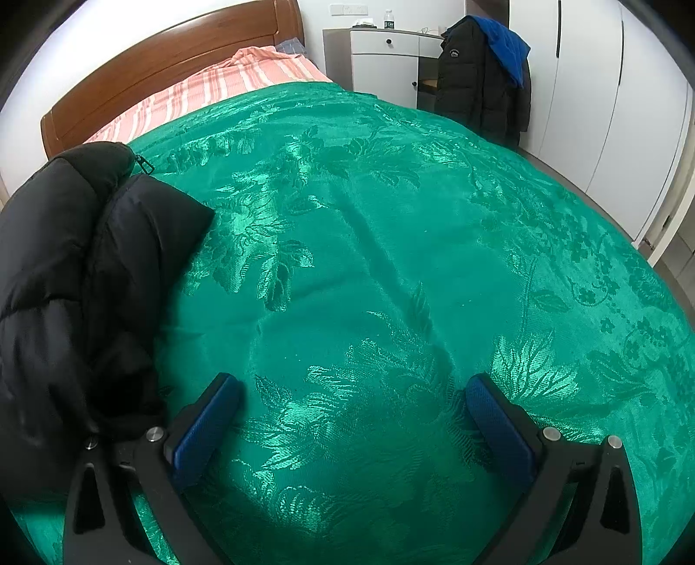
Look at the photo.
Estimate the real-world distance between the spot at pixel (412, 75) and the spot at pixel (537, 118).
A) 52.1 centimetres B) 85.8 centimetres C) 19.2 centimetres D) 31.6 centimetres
B

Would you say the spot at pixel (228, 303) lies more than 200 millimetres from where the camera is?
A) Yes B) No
B

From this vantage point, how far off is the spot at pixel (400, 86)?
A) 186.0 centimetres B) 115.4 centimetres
B

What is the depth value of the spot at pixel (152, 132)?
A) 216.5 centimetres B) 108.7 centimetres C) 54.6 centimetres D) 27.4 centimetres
C

